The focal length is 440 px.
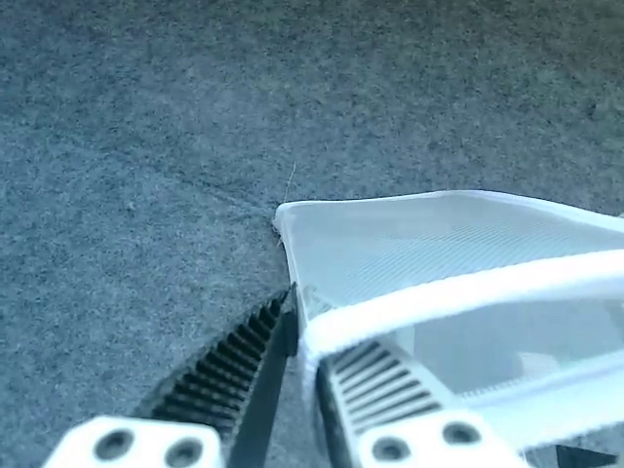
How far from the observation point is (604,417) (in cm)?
10.1

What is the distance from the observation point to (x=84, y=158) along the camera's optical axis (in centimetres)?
30.1

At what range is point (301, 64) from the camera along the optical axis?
326 mm

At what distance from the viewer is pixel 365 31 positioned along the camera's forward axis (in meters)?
0.336

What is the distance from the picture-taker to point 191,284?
0.279 metres

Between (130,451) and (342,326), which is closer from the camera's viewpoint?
(130,451)

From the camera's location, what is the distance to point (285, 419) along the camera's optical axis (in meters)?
0.258

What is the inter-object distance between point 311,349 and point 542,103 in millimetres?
303

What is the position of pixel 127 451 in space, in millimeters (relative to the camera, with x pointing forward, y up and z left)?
(72, -35, 30)

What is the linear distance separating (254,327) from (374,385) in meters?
0.036

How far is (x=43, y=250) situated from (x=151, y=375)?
0.108 m

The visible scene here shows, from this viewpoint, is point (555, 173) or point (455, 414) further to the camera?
point (555, 173)

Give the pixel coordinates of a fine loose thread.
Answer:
(291, 178)

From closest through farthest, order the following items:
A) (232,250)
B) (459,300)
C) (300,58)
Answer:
1. (459,300)
2. (232,250)
3. (300,58)

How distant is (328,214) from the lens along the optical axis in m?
0.284

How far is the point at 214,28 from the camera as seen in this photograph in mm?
333

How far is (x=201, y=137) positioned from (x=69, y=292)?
131mm

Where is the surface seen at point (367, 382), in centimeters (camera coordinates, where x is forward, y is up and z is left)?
(9.6, -3.3, -1.2)
